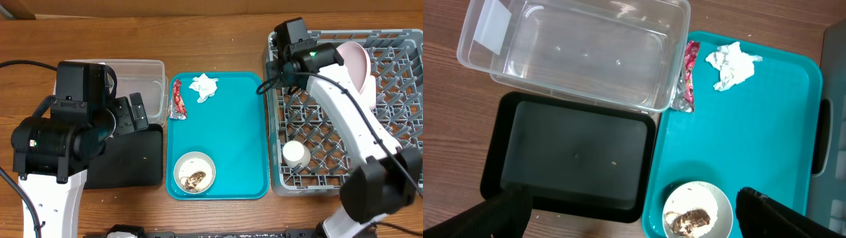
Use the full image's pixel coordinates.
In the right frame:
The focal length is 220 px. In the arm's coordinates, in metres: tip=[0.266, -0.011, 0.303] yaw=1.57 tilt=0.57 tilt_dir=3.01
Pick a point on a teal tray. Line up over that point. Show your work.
Teal tray: at (754, 132)
Spot straight below the gripper: (620, 154)
Gap right in the picture ≈ 0.262 m
Gap up in the picture ≈ 0.044 m
Picture right, in the arm's axes = (cos(yaw), sin(yaw)) = (cos(1.57), sin(1.57)) = (0.001, 1.000)
Picture up, in the arm's axes = (-sin(yaw), cos(yaw)) = (-1.000, 0.001)
Move = gap right × picture right + gap up × picture up = 0.262 × (0.001, 1.000) + 0.044 × (-1.000, 0.001) = (-0.044, 0.262) m
Target = tip + move = (0.266, -0.011) + (-0.044, 0.262) = (0.222, 0.251) m
Distance to move = √((-0.044)² + 0.262²) = 0.266 m
Lined up to begin with (within 0.02 m)? 0.266 ≥ 0.02, so no
